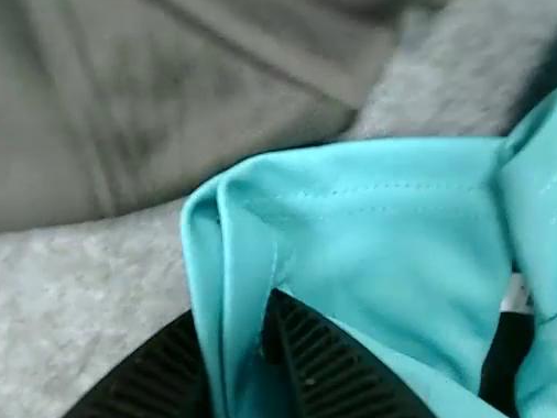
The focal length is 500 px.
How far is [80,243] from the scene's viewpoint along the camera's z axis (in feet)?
0.392

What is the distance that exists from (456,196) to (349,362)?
0.173 feet

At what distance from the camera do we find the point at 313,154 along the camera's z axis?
11.8 cm

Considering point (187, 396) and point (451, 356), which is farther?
point (451, 356)

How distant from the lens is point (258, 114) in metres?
0.119

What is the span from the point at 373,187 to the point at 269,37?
1.68 inches

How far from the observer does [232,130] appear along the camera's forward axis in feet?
0.390

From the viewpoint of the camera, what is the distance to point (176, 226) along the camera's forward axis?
0.122m

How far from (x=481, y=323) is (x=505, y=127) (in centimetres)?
5.1

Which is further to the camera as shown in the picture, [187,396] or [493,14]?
[493,14]

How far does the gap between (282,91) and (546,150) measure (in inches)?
2.46

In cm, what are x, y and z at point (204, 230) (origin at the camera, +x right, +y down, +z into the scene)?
(-1.6, 0.5, 11.0)

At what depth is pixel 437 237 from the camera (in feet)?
0.416

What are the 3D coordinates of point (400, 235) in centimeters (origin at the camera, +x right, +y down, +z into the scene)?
(3.0, 0.7, 12.6)

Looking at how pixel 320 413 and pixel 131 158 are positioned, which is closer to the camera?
pixel 320 413

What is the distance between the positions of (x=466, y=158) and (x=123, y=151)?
81 millimetres

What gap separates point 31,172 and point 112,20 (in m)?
0.038

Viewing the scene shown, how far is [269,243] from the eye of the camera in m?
0.119

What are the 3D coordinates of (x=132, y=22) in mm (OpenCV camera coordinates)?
(-32, -41, 110)

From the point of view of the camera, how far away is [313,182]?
119 millimetres

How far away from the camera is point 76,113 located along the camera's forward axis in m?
0.113
